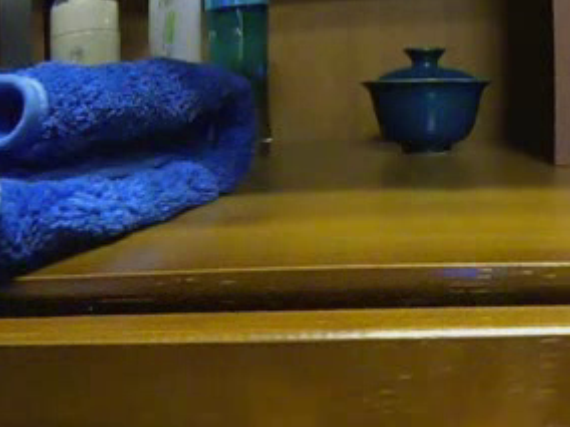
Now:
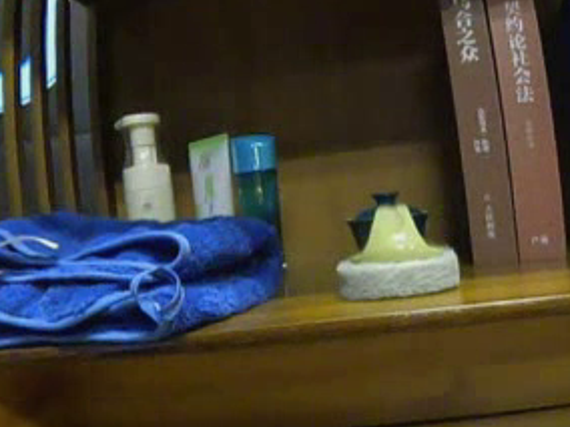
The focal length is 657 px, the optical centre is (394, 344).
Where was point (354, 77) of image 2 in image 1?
out of view
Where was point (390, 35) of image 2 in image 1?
out of view
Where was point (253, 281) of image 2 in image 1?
[196, 166]
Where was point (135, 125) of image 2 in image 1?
out of view
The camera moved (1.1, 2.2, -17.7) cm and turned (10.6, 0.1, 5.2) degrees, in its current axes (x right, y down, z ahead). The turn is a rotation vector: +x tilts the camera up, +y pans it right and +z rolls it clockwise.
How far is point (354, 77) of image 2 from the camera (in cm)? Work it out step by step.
Match in image 1: out of view, so can't triangulate
Depth by eye ≈ 61.1 cm
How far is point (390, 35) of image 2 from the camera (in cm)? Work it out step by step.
Match in image 1: out of view, so can't triangulate
Depth by eye ≈ 60.0 cm
